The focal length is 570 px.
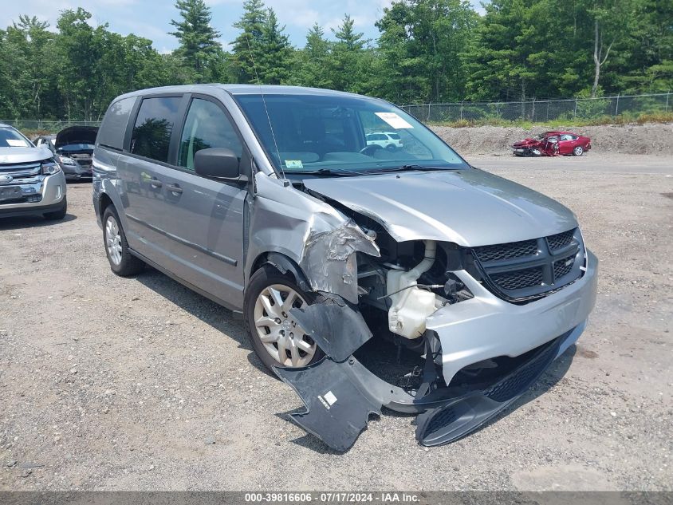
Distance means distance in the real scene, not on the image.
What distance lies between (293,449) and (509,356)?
1.34 meters

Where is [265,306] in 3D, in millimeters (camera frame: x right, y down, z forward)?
(-485, 369, 3888)

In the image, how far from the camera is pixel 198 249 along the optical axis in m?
4.64

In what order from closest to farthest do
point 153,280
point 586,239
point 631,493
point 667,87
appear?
point 631,493, point 153,280, point 586,239, point 667,87

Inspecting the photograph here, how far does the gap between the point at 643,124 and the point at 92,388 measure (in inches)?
1494

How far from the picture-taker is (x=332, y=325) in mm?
3361

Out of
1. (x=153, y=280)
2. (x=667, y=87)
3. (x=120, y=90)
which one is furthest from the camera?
(x=120, y=90)

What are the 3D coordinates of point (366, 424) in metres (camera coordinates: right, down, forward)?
(0.17, 0.99, 3.30)

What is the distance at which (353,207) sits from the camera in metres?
3.45

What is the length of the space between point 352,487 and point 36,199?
8953 millimetres

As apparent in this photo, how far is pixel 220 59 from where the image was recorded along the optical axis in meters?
66.2

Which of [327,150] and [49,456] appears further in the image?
[327,150]

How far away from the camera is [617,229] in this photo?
8831 mm

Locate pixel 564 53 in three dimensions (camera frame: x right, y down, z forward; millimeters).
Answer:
(18499, -16143, 46326)

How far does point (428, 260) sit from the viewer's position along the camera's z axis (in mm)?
3411

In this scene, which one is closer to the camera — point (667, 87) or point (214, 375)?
point (214, 375)

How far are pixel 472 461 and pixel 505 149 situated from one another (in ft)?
119

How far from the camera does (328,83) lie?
5644 centimetres

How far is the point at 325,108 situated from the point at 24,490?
3388 mm

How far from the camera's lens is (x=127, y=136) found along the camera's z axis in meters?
5.93

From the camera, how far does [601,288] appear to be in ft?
19.8

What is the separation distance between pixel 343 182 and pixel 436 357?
1.34 metres
